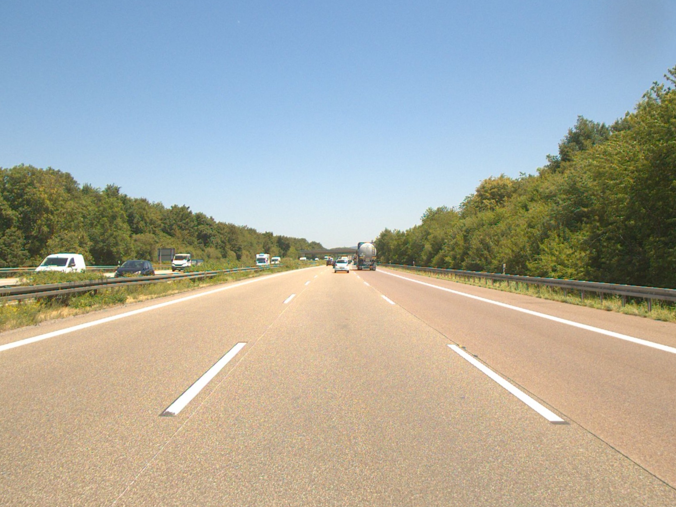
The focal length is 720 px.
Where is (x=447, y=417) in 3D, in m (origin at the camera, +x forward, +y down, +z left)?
(6.94, 1.52, -1.06)

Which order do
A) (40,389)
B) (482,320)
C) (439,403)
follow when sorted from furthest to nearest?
(482,320) → (40,389) → (439,403)

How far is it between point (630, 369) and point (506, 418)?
400 centimetres

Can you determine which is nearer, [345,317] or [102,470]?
[102,470]

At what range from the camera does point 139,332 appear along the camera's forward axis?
48.5 feet

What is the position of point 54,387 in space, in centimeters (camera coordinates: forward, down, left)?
(838, 149, 330)

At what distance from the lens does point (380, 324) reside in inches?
665

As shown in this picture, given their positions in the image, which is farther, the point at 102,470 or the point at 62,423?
the point at 62,423

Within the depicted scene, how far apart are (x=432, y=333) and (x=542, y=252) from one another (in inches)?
1301

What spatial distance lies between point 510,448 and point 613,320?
1374 cm

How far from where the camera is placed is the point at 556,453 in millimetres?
5756

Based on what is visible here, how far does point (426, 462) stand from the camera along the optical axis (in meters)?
5.45

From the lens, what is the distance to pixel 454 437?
615 centimetres

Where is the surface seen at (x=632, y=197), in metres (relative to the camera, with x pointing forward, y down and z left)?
(31.35, -2.32, -12.92)

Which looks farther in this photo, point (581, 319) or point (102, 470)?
point (581, 319)

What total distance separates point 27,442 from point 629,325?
47.4 ft

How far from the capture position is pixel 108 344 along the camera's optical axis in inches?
498

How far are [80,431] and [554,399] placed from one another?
16.1 ft

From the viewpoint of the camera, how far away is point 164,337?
45.4 feet

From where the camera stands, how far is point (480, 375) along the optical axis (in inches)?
372

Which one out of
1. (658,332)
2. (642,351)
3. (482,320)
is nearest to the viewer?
(642,351)

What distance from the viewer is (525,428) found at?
21.3 feet

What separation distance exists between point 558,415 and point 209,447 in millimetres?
3501
